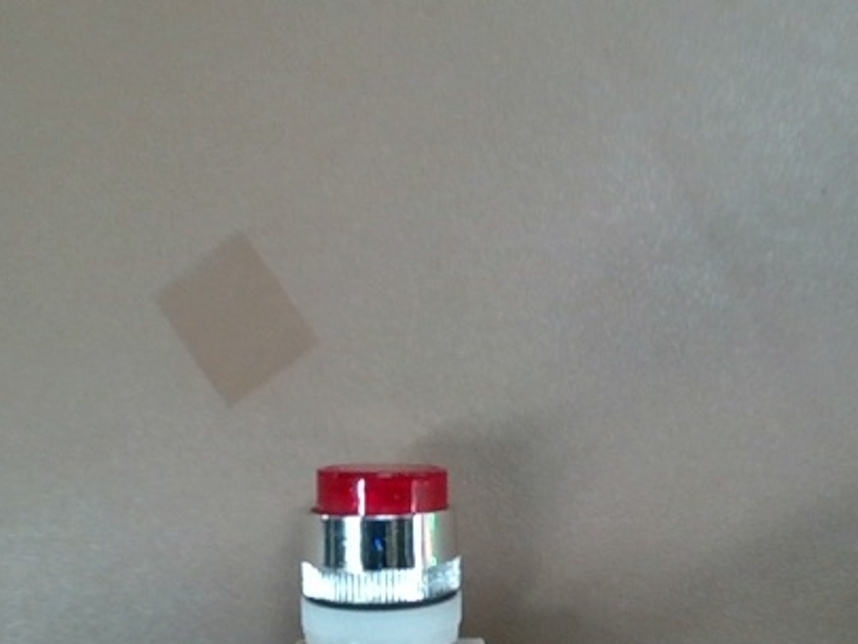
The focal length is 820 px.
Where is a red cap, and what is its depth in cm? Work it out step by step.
Pixel: (350, 490)
Endpoints: (316, 489), (448, 489)
Size in the image = 448 − 316 = 132 px
Real size ≈ 2.3 cm
Distance from the camera = focal length × real size / size in the image = 820 × 2.3 / 132 = 14.3 cm
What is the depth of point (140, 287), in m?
0.17
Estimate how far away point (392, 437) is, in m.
0.17
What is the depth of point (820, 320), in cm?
16.2
